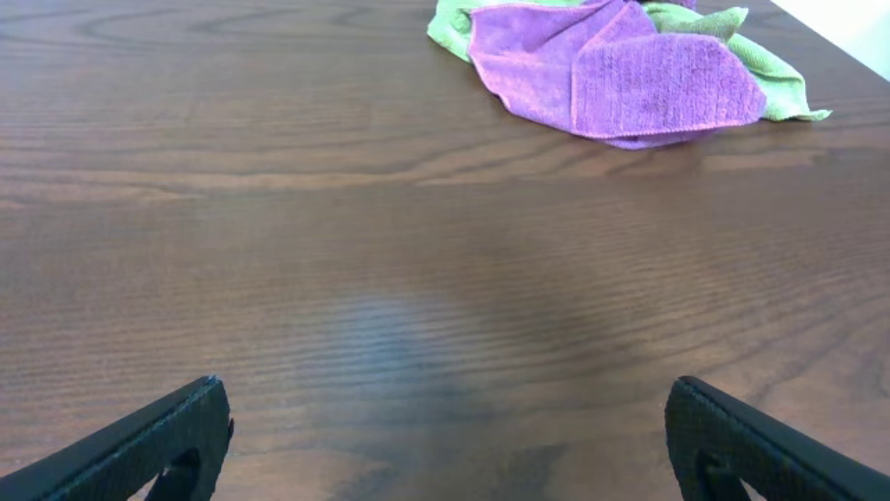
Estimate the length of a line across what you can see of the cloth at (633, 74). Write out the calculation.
Real size ≈ 20.0 cm
Endpoints: (480, 74), (748, 74)
Size in the image = 748 − 480 = 268 px
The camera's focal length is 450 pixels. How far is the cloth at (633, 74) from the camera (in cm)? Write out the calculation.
Distance from the camera = focal length × real size / size in the image = 450 × 20.0 / 268 = 33.6 cm
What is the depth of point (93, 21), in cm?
43.7
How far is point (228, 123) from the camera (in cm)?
34.7
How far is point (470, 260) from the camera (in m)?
0.276
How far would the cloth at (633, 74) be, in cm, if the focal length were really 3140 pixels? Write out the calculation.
Distance from the camera = focal length × real size / size in the image = 3140 × 20.0 / 268 = 234.3 cm
